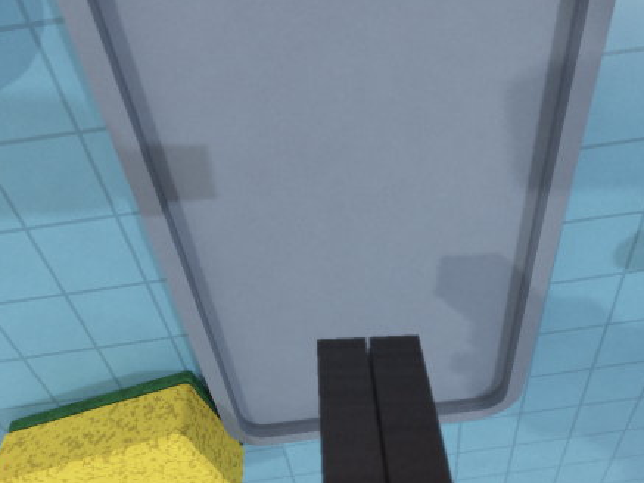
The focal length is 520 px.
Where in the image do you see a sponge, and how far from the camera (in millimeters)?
(120, 458), 210 millimeters

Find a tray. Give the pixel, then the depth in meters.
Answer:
(347, 156), 0.168 meters

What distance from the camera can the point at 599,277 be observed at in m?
0.216

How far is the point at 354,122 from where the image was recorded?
0.526 feet

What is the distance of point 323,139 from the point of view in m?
0.163

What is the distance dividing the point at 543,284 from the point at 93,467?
7.67 inches

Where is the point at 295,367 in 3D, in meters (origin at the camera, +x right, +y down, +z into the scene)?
(-0.012, 0.056, 0.231)

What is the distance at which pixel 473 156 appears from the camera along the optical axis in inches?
6.75

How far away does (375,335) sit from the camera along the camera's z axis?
0.222 meters

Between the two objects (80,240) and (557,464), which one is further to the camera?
(557,464)

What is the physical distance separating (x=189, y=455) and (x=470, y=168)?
0.158 meters

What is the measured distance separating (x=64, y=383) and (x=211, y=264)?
0.329 ft

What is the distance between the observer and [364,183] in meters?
0.174

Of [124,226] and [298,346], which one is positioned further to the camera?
[298,346]

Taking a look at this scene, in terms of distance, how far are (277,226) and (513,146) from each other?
0.083 m

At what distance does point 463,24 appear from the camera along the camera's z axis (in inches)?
5.70

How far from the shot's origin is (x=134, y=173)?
0.156 meters

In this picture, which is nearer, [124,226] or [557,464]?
[124,226]

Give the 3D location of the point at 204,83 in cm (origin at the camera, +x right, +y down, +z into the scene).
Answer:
(-3.4, -4.5, 14.9)
